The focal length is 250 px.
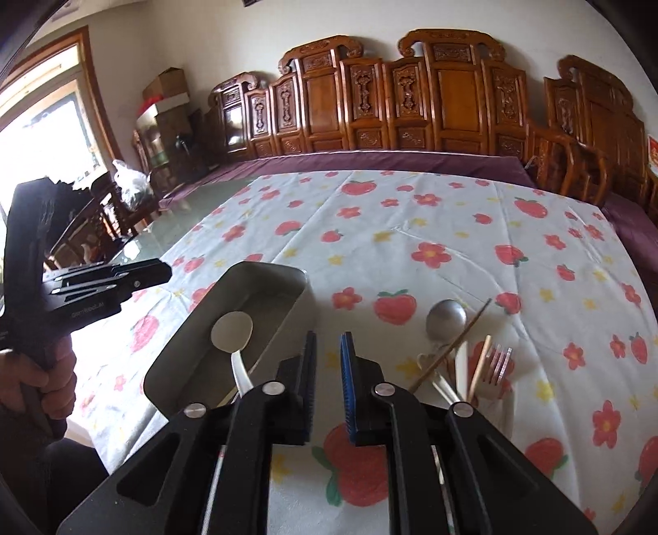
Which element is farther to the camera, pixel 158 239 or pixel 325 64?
pixel 325 64

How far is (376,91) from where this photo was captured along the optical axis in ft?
3.201

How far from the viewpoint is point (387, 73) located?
897 mm

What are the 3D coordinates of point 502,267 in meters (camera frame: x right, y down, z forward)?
(0.237, -0.014, 0.285)

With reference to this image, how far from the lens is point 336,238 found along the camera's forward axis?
407mm

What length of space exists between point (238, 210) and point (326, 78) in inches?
39.66

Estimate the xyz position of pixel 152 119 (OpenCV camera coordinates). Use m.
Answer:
(-1.292, -1.166, 1.262)

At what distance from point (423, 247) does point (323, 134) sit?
3.802 ft

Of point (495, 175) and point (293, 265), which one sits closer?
point (293, 265)

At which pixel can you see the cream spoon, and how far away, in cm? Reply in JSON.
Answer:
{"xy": [231, 330], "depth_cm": 28.1}

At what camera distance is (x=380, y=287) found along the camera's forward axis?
1.014ft

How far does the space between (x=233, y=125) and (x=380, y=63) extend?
1.082 meters

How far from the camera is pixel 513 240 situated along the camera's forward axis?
0.317 m

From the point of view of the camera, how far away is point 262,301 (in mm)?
328

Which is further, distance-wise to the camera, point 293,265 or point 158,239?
point 158,239

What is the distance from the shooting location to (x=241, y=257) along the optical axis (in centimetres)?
42.7

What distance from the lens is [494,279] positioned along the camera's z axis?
0.274 meters

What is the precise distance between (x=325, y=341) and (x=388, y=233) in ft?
0.683
